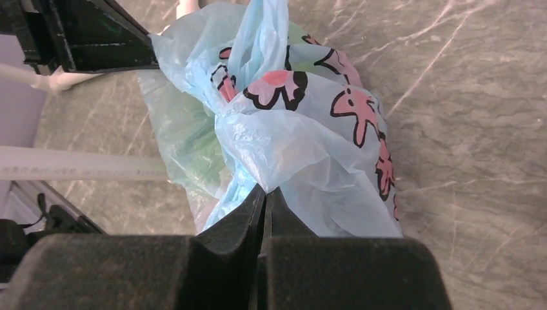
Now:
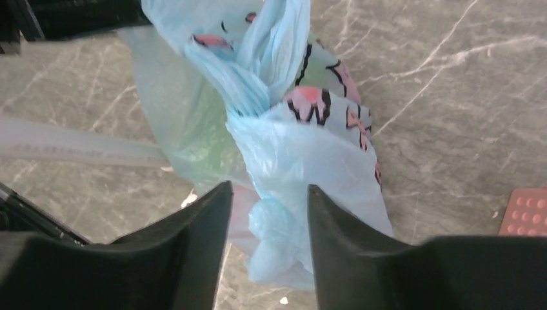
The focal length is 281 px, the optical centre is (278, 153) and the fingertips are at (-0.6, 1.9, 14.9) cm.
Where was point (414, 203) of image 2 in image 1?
[449, 196]
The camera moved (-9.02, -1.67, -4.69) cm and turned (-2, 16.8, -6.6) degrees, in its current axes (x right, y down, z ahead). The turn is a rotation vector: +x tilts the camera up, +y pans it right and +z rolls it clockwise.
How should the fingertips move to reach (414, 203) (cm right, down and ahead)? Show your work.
Same point in image 1: (449, 196)
Lens distortion: small
Without the rotation = (449, 196) rotated by (2, -16.8, 6.6) degrees = (346, 194)
Shift in x = 346 - 414 = -68 px
Pixels from centre = 346 - 278 = 68 px
Depth = (focal length · move right - pixels from centre · move ahead) / shift = (281 · (-9.02) - 68 · (-4.69)) / (-68) = (-2534.62 - (-318.92)) / (-68) = -2215.7 / (-68) = 32.6 cm
Right of the camera = (x - centre x) · depth / focal length = (414 - 278) · 32.6 / 281 = 15.8 cm
Down from the camera = (y - centre y) · depth / focal length = (203 - 153) · 32.6 / 281 = 5.8 cm
Offset = (right, down, depth) - fingertips = (15.8, 5.8, 32.6) - (-0.6, 1.9, 14.9) = (16.4, 3.9, 17.7) cm
Between the fingers? no
